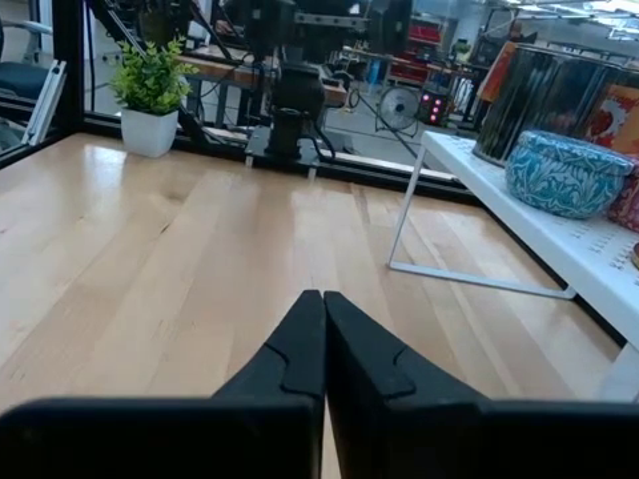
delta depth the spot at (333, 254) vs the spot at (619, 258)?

0.27 metres

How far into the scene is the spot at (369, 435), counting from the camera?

0.07 metres

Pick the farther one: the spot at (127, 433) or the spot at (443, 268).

The spot at (443, 268)

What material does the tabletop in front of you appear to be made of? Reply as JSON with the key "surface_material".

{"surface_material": "wood"}

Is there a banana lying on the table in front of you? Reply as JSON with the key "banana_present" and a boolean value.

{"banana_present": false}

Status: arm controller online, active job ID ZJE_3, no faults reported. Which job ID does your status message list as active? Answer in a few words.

Job ID ZJE_3

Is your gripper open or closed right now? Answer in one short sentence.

The gripper is closed.

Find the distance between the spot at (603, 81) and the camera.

0.32 metres

